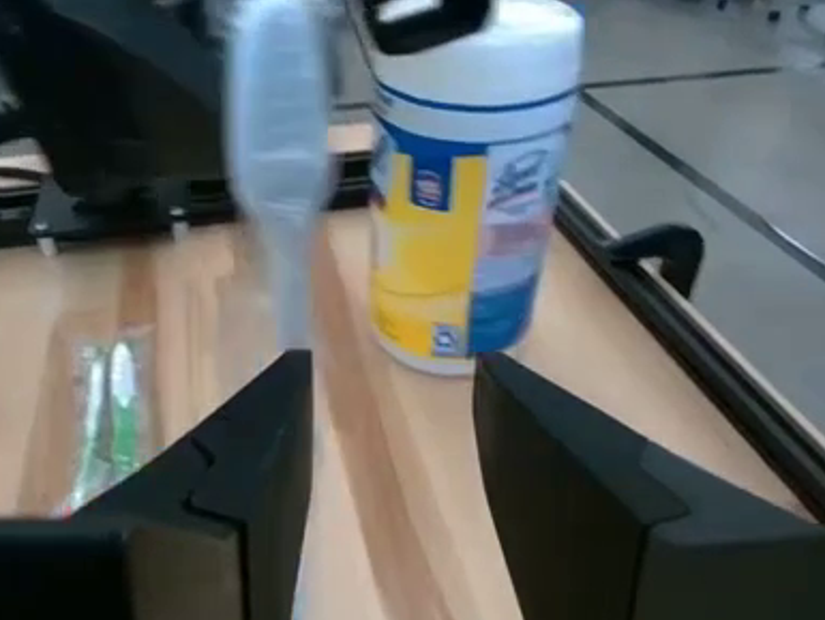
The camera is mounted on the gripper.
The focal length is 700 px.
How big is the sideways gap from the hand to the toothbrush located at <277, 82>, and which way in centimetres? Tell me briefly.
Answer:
From here, 1.7cm left.
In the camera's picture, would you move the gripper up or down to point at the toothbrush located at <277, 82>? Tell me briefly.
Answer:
Nudge it up.
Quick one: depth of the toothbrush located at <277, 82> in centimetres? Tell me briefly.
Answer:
It's roughly 9.5cm from the lens.
